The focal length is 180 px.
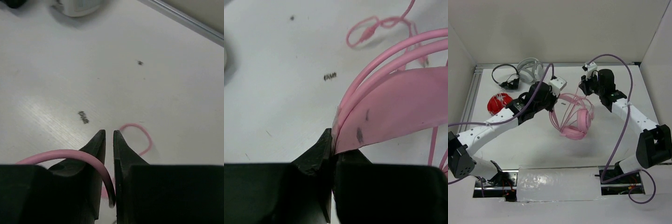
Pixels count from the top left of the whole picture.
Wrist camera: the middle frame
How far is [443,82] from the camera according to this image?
9.6 centimetres

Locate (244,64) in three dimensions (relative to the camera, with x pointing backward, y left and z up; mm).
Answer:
(-421, 205, 106)

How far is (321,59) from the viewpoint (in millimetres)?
397

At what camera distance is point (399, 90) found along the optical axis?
0.334 feet

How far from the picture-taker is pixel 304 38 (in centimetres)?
41.1

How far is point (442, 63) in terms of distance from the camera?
1.175ft

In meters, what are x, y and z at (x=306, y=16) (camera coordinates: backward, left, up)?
(-0.419, 0.067, 0.216)

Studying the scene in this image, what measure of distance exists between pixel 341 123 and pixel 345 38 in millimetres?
328

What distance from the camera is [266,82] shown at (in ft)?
1.33

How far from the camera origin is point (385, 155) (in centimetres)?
34.6

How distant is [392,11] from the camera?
1.283 ft

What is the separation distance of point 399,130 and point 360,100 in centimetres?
3.2

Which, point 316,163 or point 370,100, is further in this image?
point 370,100

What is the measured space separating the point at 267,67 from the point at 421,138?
1.165ft

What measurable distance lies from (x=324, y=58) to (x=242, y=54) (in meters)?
0.19

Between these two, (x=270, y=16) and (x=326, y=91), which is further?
(x=270, y=16)

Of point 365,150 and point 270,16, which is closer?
point 365,150
